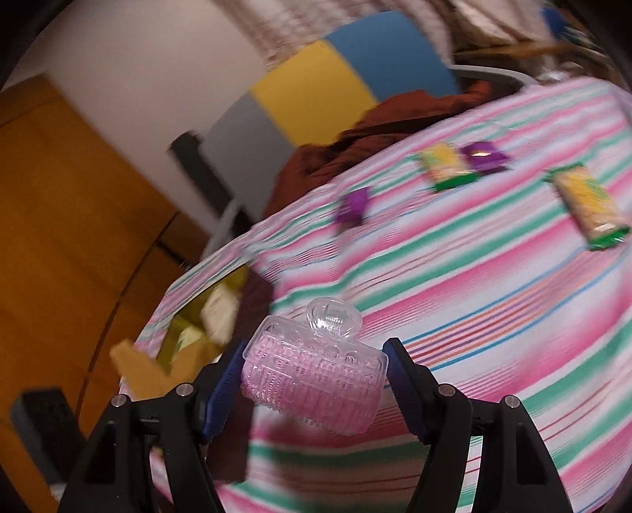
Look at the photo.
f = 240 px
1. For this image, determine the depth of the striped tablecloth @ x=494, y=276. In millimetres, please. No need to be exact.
154 mm or so.
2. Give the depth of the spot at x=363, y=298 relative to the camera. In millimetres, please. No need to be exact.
That's 229 mm.
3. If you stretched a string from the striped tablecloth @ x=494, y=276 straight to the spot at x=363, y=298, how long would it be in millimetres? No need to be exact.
Close to 123 mm.
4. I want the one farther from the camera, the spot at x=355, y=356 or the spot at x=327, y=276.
The spot at x=327, y=276 lies farther out.
